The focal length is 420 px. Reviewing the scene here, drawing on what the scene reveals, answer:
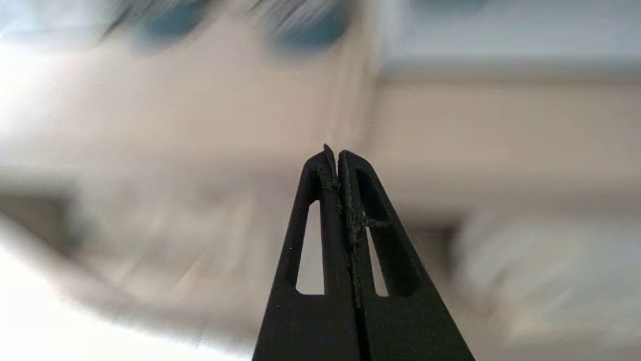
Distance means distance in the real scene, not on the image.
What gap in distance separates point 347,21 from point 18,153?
52.1 centimetres

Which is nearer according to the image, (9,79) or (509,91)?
(509,91)

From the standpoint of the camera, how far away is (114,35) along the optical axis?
2.414ft

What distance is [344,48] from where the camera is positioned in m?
0.60

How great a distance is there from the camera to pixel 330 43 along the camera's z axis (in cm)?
58.7

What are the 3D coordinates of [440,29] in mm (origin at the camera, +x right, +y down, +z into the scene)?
(139, -175, 506)

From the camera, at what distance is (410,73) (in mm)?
531

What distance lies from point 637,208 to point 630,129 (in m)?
0.08

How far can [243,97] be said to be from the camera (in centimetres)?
58.6

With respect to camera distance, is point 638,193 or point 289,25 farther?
point 289,25

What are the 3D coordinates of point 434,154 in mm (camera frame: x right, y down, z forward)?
(123, -29, 469)

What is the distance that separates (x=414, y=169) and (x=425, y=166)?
0.49 inches

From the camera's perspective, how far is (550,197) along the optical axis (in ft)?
1.47

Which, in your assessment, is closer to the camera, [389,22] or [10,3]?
[389,22]

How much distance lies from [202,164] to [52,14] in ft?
1.46

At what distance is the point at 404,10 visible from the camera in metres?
0.48

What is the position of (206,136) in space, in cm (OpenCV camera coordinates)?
(-14.9, -5.8, 55.3)

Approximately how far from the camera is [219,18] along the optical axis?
2.382 ft

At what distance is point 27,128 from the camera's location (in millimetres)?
650

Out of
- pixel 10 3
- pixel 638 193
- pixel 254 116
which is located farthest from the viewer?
pixel 10 3

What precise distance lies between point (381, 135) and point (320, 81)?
12.8 centimetres

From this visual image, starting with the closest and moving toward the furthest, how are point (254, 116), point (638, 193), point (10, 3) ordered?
point (638, 193) < point (254, 116) < point (10, 3)

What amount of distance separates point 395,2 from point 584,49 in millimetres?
203
